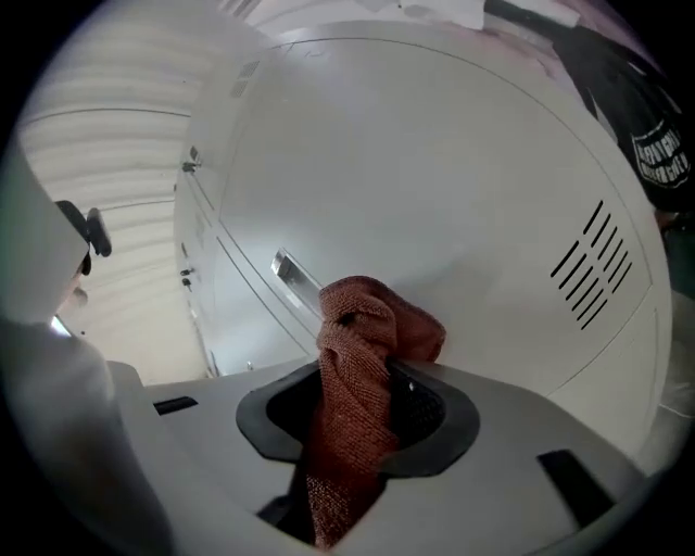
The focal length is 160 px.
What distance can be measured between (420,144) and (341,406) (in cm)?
13.2

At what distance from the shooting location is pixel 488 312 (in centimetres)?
7.2

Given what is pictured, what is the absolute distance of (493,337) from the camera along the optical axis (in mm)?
72

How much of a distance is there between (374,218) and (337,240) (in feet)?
0.10

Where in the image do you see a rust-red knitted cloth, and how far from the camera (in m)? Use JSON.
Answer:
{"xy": [358, 381], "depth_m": 0.065}

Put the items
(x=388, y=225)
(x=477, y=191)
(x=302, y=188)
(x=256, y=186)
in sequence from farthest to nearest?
1. (x=256, y=186)
2. (x=302, y=188)
3. (x=388, y=225)
4. (x=477, y=191)

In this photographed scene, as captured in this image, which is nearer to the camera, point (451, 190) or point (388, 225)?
point (451, 190)

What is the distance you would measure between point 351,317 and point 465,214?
76 mm

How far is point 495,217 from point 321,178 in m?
0.10

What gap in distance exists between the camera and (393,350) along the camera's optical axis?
84 millimetres

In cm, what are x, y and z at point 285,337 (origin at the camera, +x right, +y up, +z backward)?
(-7.5, -6.9, -17.6)

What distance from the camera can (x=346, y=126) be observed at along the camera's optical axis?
8.2 cm

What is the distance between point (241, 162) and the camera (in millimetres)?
144

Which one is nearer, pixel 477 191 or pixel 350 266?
pixel 477 191

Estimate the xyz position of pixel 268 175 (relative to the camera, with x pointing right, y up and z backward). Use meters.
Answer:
(-0.074, 0.093, -0.126)

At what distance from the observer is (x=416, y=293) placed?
91 millimetres

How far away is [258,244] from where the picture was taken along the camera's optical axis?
0.514 ft

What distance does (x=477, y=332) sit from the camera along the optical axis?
0.08m
